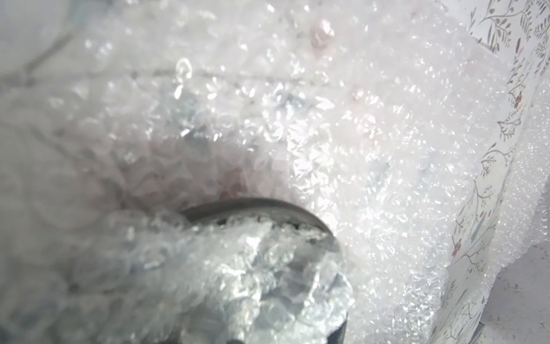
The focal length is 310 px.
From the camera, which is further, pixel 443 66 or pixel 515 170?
pixel 515 170

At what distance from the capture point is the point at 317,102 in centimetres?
10.4

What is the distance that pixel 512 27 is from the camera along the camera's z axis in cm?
21.8

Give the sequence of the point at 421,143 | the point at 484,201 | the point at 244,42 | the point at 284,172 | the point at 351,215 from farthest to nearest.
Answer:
the point at 484,201 > the point at 421,143 > the point at 351,215 > the point at 284,172 > the point at 244,42

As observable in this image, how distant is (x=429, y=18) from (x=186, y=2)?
11.1 cm

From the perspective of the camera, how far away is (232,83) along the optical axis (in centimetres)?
7.9

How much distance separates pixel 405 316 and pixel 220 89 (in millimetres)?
226

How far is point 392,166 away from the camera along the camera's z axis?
15.9 cm

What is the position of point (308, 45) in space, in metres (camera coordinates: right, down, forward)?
(0.009, -0.034, 0.093)

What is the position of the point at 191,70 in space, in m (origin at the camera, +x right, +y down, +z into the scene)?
(-0.020, -0.022, 0.070)

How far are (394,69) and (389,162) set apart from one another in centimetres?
4.2

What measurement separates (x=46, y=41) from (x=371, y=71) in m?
0.103

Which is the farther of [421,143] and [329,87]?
[421,143]

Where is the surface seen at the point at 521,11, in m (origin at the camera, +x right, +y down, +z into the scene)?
(0.143, -0.090, 0.218)

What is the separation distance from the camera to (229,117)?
0.081 metres

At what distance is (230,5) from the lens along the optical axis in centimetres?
7.3

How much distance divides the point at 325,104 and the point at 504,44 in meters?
0.170

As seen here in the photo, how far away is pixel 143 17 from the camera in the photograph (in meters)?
0.060

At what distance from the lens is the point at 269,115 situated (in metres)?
0.091

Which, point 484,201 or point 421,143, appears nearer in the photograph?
point 421,143

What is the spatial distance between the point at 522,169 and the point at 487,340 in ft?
1.380

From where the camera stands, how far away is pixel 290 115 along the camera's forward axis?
97mm

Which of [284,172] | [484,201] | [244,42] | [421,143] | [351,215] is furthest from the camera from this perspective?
[484,201]
